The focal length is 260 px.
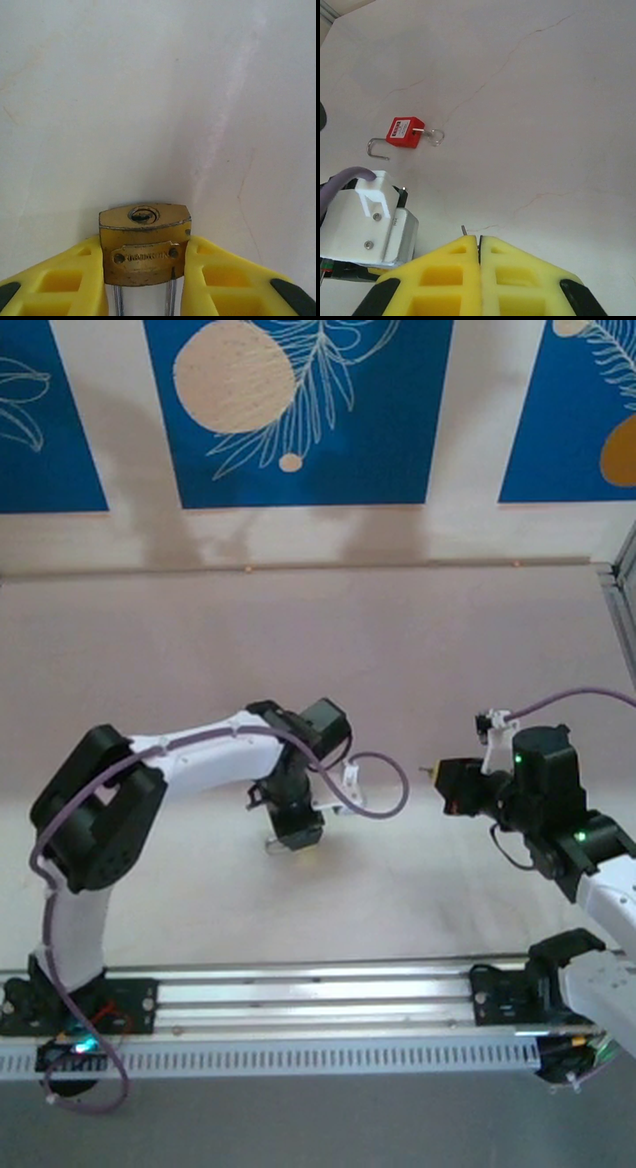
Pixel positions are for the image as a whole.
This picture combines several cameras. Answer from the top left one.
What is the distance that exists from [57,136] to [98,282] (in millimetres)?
44

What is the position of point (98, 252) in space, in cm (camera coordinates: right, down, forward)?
(-1.8, 2.9, 7.9)

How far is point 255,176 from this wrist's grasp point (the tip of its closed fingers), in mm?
50

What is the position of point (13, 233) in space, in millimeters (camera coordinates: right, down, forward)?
(-51, 27, 87)

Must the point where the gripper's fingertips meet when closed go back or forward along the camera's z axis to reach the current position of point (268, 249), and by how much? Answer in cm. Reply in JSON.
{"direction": "forward", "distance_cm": 2.0}

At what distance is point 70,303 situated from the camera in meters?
0.056

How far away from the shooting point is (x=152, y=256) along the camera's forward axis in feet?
0.268

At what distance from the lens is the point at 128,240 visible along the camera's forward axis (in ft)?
0.264

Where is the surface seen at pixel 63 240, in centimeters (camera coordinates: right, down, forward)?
(-3.4, 3.0, 9.2)

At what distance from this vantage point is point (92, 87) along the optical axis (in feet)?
0.248

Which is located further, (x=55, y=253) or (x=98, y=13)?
(x=55, y=253)

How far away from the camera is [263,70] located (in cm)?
8.4

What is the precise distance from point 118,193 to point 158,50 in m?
0.048

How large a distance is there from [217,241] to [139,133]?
0.056m

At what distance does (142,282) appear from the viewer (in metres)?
0.084

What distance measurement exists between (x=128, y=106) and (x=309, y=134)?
0.066 metres

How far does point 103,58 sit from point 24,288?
64mm

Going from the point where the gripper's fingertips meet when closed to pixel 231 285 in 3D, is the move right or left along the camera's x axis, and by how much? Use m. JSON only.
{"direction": "right", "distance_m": 0.025}

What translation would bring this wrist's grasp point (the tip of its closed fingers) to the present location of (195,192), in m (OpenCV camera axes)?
(0.018, -0.022, 0.002)

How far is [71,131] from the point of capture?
79 mm

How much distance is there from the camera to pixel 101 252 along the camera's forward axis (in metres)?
0.080

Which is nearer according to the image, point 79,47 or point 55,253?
point 79,47

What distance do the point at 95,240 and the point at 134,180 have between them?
0.025 metres

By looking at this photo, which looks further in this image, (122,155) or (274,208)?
(274,208)

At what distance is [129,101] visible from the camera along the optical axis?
0.079 meters
